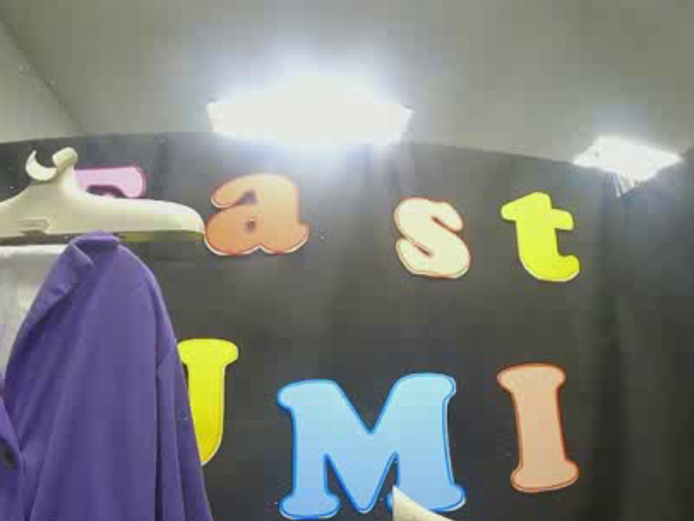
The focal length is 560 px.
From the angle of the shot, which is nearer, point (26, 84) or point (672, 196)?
point (672, 196)

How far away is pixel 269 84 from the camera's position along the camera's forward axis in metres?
3.221

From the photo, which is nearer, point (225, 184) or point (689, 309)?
point (689, 309)

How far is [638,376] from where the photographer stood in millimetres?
1108

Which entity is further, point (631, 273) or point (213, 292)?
point (631, 273)

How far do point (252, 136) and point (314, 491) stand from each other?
3.122 ft

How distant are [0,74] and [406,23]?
6.676 feet

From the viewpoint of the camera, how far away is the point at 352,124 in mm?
3234

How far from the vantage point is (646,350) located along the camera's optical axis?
3.694 ft

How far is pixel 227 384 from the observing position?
103.2 cm

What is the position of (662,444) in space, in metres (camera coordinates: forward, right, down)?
(0.990, 0.675, 0.398)

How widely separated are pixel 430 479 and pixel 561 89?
9.751 feet

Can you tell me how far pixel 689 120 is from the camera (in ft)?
10.361

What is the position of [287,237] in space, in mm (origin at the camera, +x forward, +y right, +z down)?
(1226, -129, -61)

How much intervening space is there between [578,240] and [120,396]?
3.835ft

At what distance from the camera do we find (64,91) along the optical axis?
3.049m

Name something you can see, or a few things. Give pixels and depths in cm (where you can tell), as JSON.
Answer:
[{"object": "purple jacket", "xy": [29, 477], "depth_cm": 42.9}, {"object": "pale hanger", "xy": [57, 211]}]

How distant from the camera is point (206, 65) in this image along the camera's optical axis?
3.024 m
